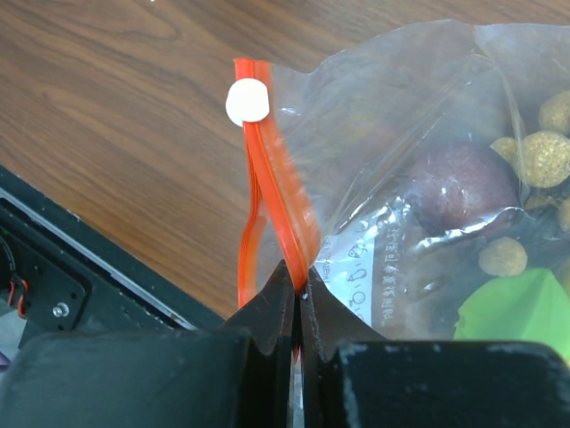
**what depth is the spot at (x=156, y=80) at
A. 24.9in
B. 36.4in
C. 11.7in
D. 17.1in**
C.

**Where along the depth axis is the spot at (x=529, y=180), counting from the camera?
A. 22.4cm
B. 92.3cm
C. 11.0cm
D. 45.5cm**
A.

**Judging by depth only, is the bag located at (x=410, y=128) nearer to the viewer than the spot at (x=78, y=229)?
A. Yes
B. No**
A.

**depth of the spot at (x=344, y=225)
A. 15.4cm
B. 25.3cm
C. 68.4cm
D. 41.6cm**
B.

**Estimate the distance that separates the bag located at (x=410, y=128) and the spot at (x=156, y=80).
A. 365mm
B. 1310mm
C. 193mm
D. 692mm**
C.

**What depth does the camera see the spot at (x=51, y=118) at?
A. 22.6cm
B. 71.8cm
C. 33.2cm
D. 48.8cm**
C.

